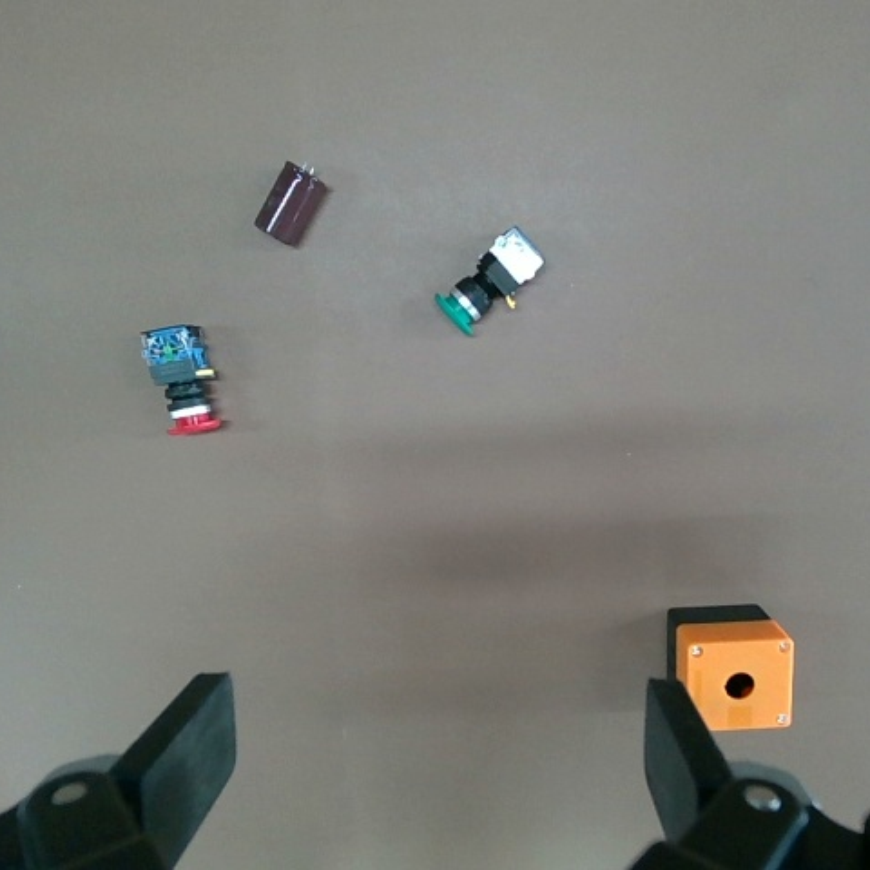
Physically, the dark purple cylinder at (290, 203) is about 2in in length.
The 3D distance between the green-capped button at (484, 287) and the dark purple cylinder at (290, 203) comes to 6in.
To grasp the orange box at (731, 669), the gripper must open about 3in.
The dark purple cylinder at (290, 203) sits 19in from the camera.
